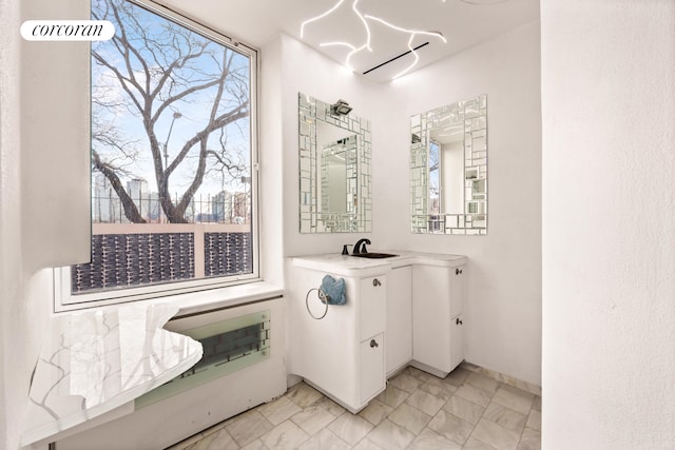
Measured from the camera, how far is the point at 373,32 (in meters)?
2.08

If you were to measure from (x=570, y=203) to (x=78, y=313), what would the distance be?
7.17ft

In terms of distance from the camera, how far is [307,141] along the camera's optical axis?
2.26 metres

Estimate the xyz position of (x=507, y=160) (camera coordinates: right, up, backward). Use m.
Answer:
(1.38, 0.52, -2.13)

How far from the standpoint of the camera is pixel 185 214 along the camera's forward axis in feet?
6.22

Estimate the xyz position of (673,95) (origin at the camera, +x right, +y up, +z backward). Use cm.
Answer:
(63, 24, -49)

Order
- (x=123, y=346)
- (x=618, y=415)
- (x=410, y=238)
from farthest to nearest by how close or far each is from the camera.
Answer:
(x=410, y=238) → (x=123, y=346) → (x=618, y=415)

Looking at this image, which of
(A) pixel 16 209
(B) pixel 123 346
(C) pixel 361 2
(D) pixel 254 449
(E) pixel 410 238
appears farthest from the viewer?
(E) pixel 410 238

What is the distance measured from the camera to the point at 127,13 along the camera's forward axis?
1682 mm

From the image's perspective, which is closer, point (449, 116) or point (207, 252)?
point (207, 252)

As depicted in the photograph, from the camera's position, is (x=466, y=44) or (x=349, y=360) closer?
(x=349, y=360)

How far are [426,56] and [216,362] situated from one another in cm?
299

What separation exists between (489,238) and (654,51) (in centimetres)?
188

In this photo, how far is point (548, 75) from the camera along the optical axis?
69 cm

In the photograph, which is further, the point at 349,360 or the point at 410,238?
the point at 410,238

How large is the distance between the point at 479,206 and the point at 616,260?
5.98 ft

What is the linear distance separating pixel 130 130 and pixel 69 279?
0.94 metres

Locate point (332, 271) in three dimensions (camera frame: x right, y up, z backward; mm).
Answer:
(-32, -317, -1796)

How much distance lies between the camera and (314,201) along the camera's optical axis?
7.61 feet

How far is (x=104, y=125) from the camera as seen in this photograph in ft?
5.15

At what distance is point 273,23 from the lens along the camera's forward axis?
78.4 inches

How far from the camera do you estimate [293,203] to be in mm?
2176

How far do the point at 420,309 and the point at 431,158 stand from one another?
141 centimetres
